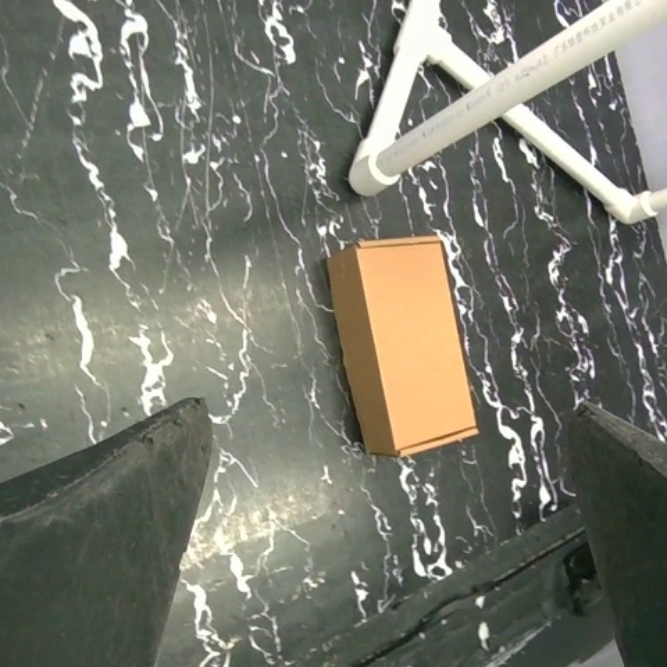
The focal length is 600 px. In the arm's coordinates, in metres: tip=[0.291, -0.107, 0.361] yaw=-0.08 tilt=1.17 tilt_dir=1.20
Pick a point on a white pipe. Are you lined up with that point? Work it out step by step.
White pipe: pixel (548, 59)
Spot straight below the gripper: (118, 440)
Error right in the picture ≈ 0.178 m
Error up in the picture ≈ 0.229 m
Picture right, in the arm's axes = (cos(yaw), sin(yaw)) = (cos(-0.08), sin(-0.08)) = (0.997, -0.080)
Picture up, in the arm's axes = (-sin(yaw), cos(yaw)) = (0.080, 0.997)
Move = error right × picture right + error up × picture up = 0.178 × (0.997, -0.080) + 0.229 × (0.080, 0.997) = (0.196, 0.214) m
New position = tip + move = (0.291, -0.107) + (0.196, 0.214) = (0.487, 0.107) m
Length of the move = √(0.196² + 0.214²) = 0.290 m
Lined up (within 0.02 m)? 0.290 ≥ 0.02, so no
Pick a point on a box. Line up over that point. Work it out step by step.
Box: pixel (388, 274)
Spot straight below the gripper: (118, 440)
Error right in the picture ≈ 0.191 m
Error up in the picture ≈ 0.143 m
Picture right, in the arm's axes = (cos(yaw), sin(yaw)) = (cos(-0.08), sin(-0.08)) = (0.997, -0.080)
Picture up, in the arm's axes = (-sin(yaw), cos(yaw)) = (0.080, 0.997)
Move = error right × picture right + error up × picture up = 0.191 × (0.997, -0.080) + 0.143 × (0.080, 0.997) = (0.202, 0.127) m
New position = tip + move = (0.291, -0.107) + (0.202, 0.127) = (0.493, 0.020) m
Length of the move = √(0.202² + 0.127²) = 0.239 m
Lined up before the move (within 0.02 m)? 0.239 ≥ 0.02, so no
